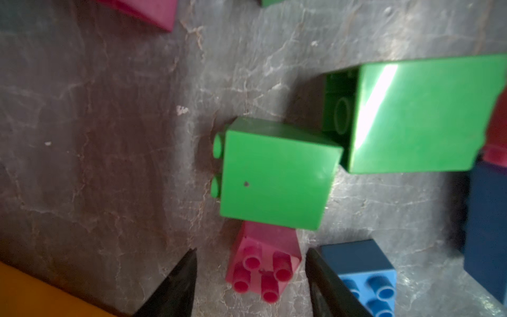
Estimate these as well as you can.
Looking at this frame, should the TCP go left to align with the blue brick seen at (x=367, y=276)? No.
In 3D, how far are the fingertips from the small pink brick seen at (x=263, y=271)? Approx. 0.3 inches.
